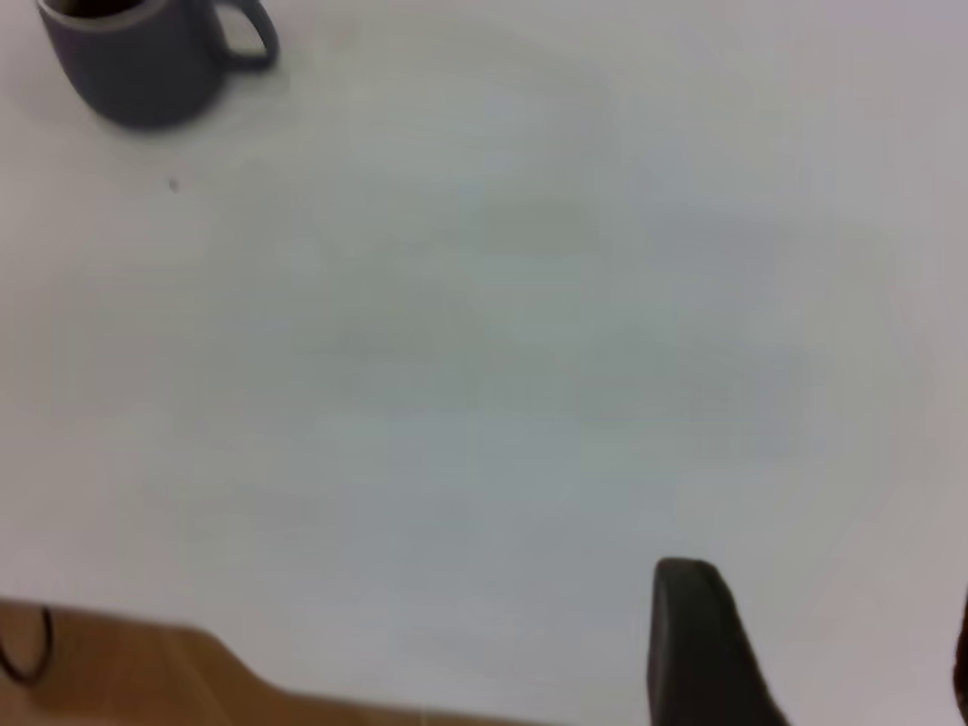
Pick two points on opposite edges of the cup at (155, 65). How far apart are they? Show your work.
Real span ≈ 12.6 cm
Edge pixels: (61, 65), (276, 65)
Span in pixels = 276 - 61 = 215 px
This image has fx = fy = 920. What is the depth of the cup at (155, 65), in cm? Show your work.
Depth = focal length · real span / span in pixels = 920 · 12.6 / 215 = 53.9 cm
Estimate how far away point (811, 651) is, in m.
0.452
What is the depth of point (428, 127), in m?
0.572
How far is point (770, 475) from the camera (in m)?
0.487
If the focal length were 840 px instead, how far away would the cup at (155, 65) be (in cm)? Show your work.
Depth = focal length · real span / span in pixels = 840 · 12.6 / 215 = 49.2 cm
